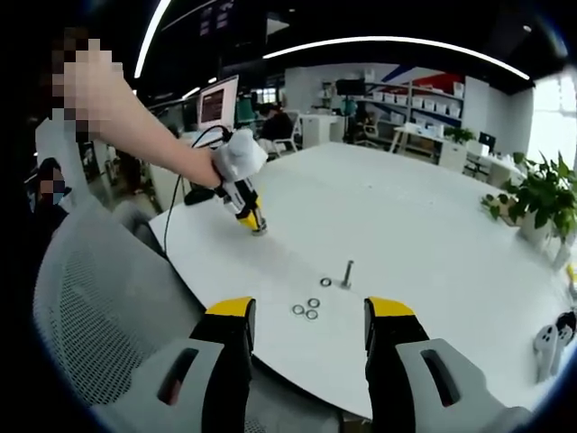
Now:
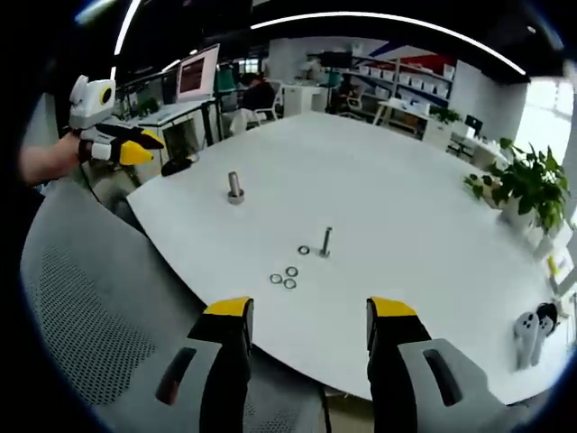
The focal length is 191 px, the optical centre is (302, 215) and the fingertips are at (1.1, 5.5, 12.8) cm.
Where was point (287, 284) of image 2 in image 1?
[309, 315]
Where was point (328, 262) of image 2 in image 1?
[350, 294]
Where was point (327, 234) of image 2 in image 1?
[349, 267]
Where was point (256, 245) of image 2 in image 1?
[279, 277]
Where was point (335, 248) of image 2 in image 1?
[356, 280]
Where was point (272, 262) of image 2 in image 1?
[295, 294]
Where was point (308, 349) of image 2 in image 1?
[326, 376]
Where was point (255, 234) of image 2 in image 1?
[278, 266]
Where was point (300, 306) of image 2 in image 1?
[321, 336]
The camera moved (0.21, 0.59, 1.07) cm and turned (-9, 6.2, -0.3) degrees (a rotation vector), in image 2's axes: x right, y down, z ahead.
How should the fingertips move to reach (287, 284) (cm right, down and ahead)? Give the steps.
Match in image 1: (309, 315)
Lens distortion: small
Without the rotation = (309, 315) rotated by (9, -6.2, 0.3) degrees = (288, 280)
Parallax in y = 280 - 284 = -4 px, too small to triangulate
Depth by eye ~ 26.5 cm
Right of the camera ~ -2.1 cm
Down from the camera ~ 10.1 cm
Offset = (right, down, depth) - fingertips = (-2.1, 10.1, 26.5) - (1.1, 5.5, 12.8) = (-3.2, 4.6, 13.7) cm
Between the fingers? no
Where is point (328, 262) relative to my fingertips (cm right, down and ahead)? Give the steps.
Match in image 1: (350, 294)
Lens distortion: small
Without the rotation = (350, 294) rotated by (9, -6.2, 0.3) degrees = (326, 260)
Parallax in x = 326 - 328 = -2 px, too small to triangulate
Depth by eye ~ 29.6 cm
Right of the camera ~ 4.2 cm
Down from the camera ~ 7.6 cm
Offset = (right, down, depth) - fingertips = (4.2, 7.6, 29.6) - (1.1, 5.5, 12.8) = (3.1, 2.1, 16.8) cm
Between the fingers? no
